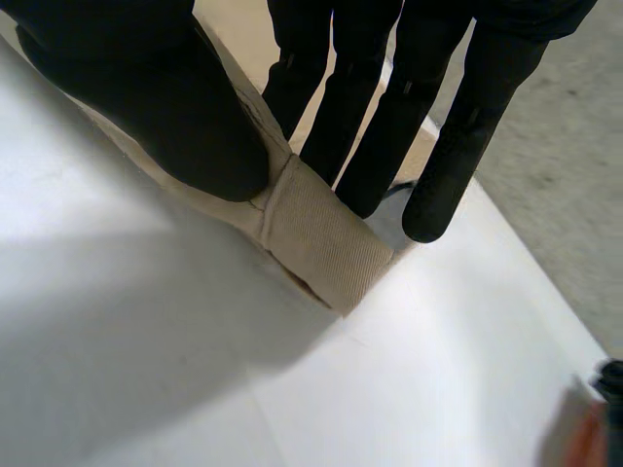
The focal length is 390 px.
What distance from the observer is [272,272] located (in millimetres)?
192

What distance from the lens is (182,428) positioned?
12.6cm

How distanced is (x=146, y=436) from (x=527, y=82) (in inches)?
24.89

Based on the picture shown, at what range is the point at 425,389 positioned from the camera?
21.6cm

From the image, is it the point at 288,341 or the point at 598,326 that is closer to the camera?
the point at 288,341

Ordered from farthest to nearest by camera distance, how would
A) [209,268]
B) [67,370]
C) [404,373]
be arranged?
[404,373], [209,268], [67,370]

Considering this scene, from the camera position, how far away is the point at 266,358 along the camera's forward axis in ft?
0.530

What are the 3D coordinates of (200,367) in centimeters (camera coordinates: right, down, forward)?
(-4.0, 5.1, 14.2)

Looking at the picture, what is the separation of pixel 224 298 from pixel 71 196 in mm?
72

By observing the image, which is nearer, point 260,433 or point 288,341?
point 260,433

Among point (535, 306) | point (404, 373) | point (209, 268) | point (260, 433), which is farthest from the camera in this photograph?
point (535, 306)

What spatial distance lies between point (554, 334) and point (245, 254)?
391 millimetres

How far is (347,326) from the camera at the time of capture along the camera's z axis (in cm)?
20.5

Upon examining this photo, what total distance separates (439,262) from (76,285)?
0.270 m

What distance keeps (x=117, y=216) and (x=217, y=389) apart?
8.0 centimetres

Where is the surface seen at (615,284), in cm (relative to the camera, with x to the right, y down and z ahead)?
(41.0, 7.2, 50.6)

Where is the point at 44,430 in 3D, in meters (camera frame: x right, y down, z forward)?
(-0.072, 0.055, 0.104)

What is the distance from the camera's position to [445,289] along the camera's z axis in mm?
301

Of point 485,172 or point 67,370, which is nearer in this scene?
point 67,370

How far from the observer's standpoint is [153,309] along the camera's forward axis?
0.469 feet

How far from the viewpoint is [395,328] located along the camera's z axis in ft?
0.757

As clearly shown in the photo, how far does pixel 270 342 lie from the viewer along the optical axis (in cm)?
16.8

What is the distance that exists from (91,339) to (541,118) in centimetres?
61.4
